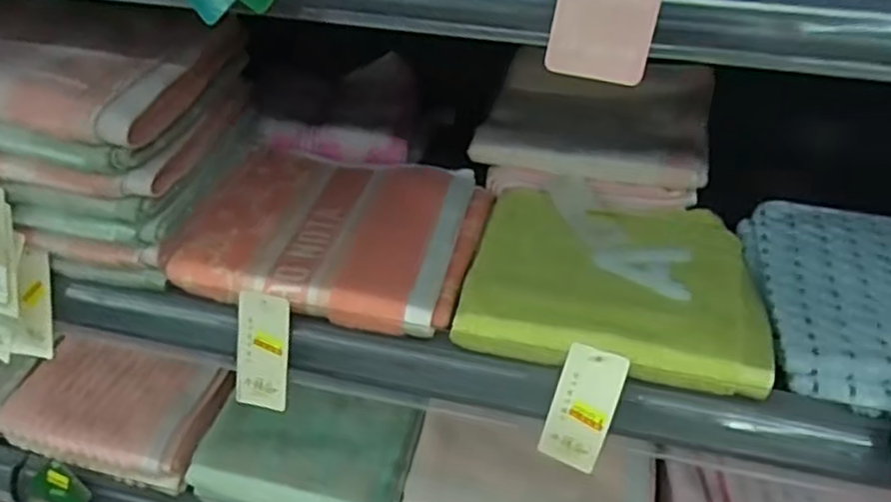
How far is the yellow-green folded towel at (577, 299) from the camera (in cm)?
47.4
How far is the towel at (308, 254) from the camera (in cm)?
51.0
